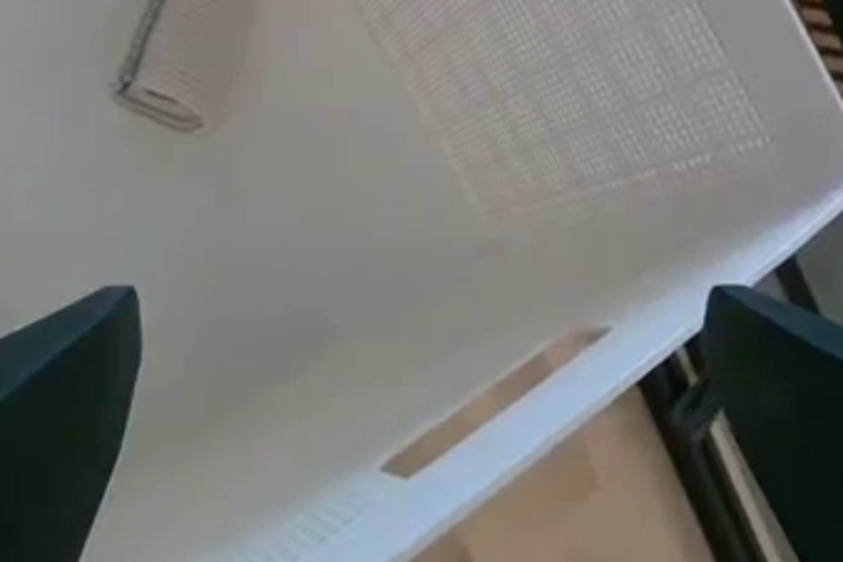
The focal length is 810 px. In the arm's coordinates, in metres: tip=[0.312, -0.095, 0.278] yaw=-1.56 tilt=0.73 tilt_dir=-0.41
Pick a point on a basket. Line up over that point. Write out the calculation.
Basket: pixel (530, 145)
Spot straight below the gripper: (180, 405)
Offset right in the picture ≈ 0.148 m
Offset up in the picture ≈ 0.120 m
Picture right, in the arm's axes = (cos(yaw), sin(yaw)) = (cos(-1.56), sin(-1.56)) = (0.011, -1.000)
Picture up, in the arm's axes = (-sin(yaw), cos(yaw)) = (1.000, 0.011)
Move = offset right * picture right + offset up * picture up = 0.148 * (0.011, -1.000) + 0.120 * (1.000, 0.011) = (0.122, -0.147) m
New position = tip + move = (0.312, -0.095) + (0.122, -0.147) = (0.434, -0.242) m
Distance to move = sqrt(0.122^2 + (-0.147)^2) = 0.191 m
Lined up already (within 0.02 m)? 0.191 >= 0.02, so no
